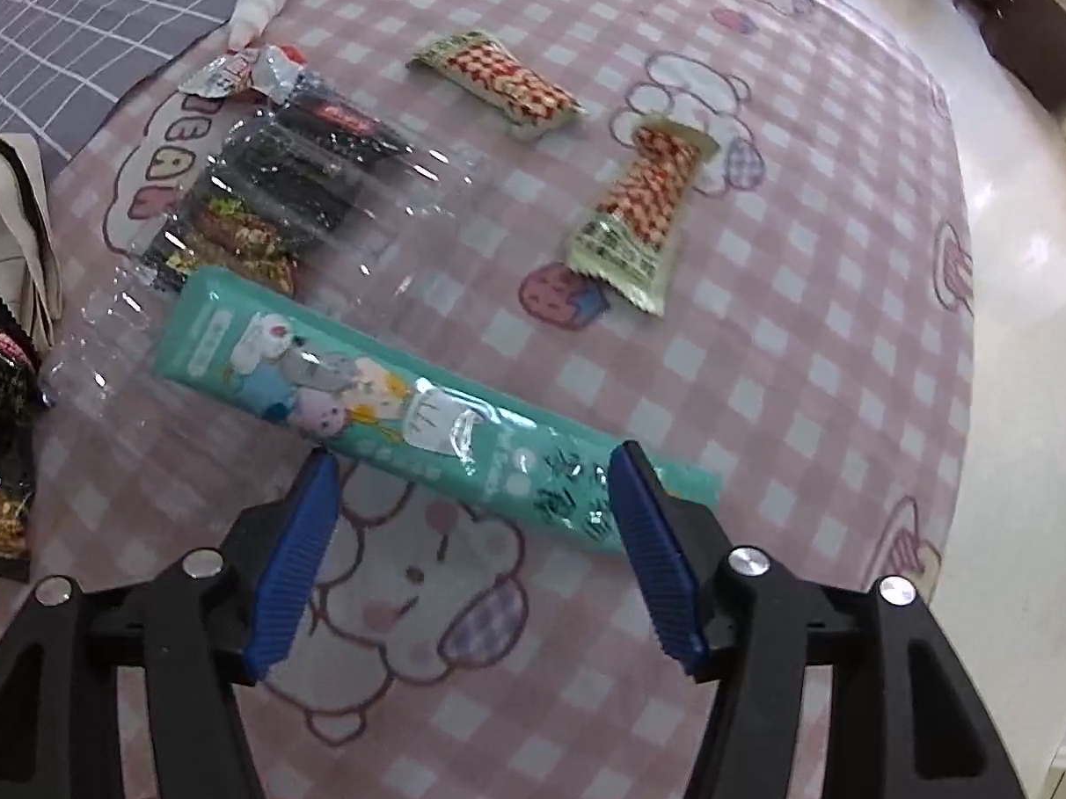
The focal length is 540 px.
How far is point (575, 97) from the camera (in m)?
0.198
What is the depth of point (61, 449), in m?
0.135
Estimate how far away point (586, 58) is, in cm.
20.8
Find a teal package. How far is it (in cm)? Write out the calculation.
Location: (234, 339)
Endpoints: (380, 468), (425, 363)
Apparent size = √((425 - 380)² + (468 - 363)²) = 114 px
Real size ≈ 2.6 cm
Depth = focal length · real size / apparent size = 540 · 2.6 / 114 = 12.3 cm
